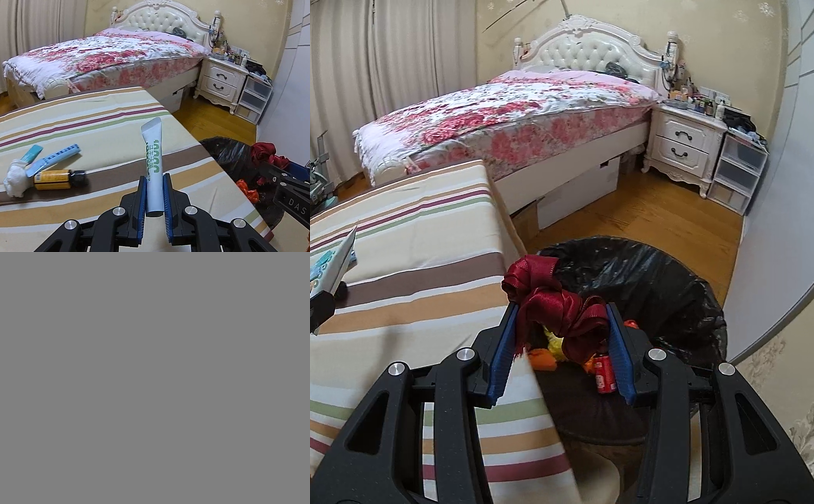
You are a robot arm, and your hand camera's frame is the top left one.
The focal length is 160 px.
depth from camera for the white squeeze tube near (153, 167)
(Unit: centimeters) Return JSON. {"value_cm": 11.7}
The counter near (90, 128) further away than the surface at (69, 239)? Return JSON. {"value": true}
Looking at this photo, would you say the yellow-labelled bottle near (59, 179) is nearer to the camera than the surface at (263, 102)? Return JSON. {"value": true}
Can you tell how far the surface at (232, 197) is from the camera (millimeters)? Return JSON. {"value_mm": 177}
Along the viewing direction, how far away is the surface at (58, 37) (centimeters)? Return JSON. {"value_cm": 212.9}
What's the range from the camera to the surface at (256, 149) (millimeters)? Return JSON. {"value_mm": 168}
